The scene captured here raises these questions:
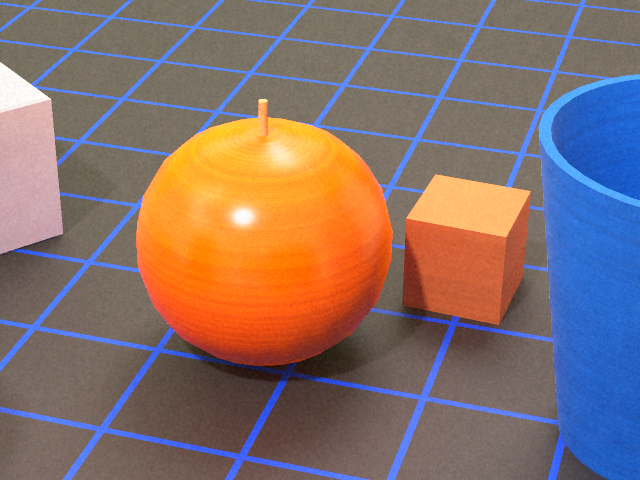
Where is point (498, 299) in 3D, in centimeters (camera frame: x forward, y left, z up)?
(44.1, -5.4, -1.8)

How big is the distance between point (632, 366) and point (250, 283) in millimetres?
101

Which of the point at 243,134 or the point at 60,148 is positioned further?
the point at 60,148

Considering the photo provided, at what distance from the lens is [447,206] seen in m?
0.446

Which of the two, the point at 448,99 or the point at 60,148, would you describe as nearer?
the point at 60,148

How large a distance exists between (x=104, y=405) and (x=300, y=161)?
88mm

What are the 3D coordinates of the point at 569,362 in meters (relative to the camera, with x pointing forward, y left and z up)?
(0.375, -0.064, -0.031)

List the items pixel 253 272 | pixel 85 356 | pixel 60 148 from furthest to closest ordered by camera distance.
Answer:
pixel 60 148, pixel 85 356, pixel 253 272

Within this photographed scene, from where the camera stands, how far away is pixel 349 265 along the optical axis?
39.4 centimetres

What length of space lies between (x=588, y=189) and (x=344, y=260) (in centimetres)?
8.0

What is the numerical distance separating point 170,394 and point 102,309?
0.165 ft

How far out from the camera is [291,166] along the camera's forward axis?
1.290 ft

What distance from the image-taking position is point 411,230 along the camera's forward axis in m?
0.440

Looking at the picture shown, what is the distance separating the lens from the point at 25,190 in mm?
473

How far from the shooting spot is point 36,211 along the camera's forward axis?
1.573 feet

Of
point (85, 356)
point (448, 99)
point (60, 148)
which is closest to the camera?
point (85, 356)

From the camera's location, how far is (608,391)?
365 millimetres

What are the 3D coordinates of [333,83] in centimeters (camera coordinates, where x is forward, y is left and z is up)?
(60.0, -0.6, 6.4)

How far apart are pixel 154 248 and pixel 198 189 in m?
0.022

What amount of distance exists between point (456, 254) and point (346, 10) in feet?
0.847

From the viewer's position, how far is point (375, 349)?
1.422 ft

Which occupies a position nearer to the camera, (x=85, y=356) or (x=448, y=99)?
(x=85, y=356)

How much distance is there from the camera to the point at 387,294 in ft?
1.509
